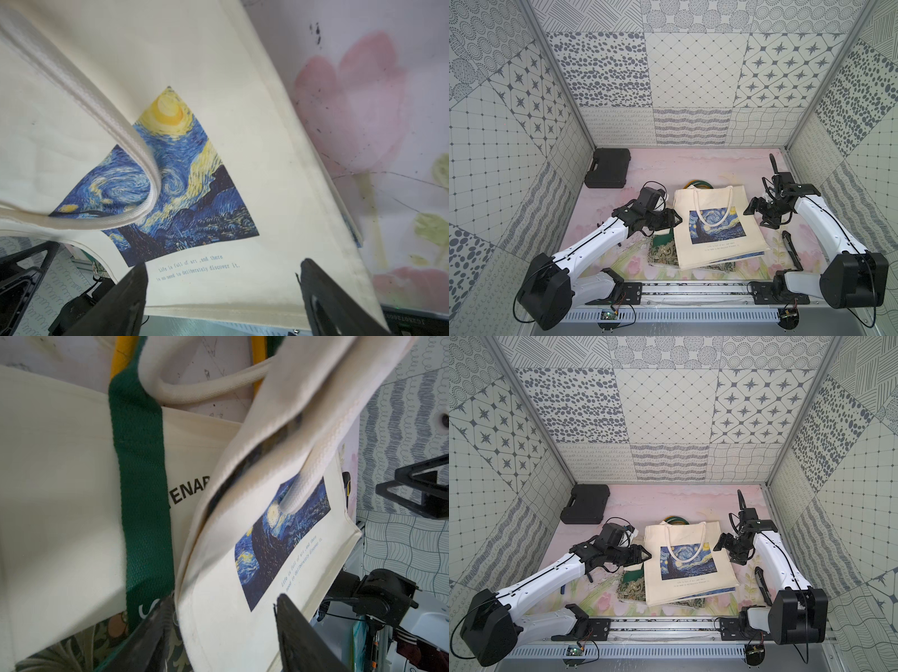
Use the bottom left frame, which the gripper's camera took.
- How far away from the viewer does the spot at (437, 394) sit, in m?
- Maybe 0.462 meters.
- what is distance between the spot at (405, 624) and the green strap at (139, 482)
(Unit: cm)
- Roughly 46.0 centimeters.
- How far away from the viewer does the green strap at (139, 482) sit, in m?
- Approximately 0.139 meters.
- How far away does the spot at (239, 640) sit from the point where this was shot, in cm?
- Approximately 17.6 centimeters.
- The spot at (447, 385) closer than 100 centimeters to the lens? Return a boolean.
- True
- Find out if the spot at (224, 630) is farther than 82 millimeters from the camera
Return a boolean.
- True
